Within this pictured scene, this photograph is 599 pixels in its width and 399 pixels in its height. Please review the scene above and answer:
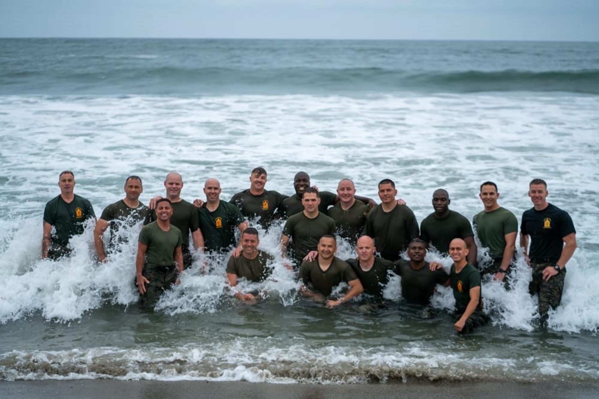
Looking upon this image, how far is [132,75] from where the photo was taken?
130 ft

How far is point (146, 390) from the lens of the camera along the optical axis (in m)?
6.86

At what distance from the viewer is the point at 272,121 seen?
78.5ft

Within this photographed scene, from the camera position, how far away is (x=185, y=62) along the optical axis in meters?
51.6

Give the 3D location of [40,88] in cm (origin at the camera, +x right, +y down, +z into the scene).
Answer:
(-1371, -587, 3319)

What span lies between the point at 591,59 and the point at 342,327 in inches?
2289

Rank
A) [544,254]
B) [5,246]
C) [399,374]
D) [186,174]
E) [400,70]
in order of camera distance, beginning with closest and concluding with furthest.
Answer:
[399,374]
[544,254]
[5,246]
[186,174]
[400,70]

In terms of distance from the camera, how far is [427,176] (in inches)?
640

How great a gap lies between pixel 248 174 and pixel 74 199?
7029 mm

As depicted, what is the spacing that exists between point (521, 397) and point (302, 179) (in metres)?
4.76

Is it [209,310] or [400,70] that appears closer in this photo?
[209,310]

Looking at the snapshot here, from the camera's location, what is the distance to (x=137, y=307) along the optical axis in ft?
30.5

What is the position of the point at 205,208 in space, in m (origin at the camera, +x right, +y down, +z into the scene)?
(-1.48, 0.15, 9.78)

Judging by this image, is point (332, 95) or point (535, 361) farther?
point (332, 95)

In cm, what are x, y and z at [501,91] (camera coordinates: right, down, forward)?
(1106, -594, 3434)

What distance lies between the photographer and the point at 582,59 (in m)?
57.5

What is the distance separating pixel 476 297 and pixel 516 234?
1.43m

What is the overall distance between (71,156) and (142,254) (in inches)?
402

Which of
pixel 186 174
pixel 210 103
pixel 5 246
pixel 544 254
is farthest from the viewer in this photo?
pixel 210 103

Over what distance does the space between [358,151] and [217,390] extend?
12.9 metres

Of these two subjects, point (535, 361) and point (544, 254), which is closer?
point (535, 361)

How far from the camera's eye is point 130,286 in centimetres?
957

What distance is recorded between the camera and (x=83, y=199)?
9867mm
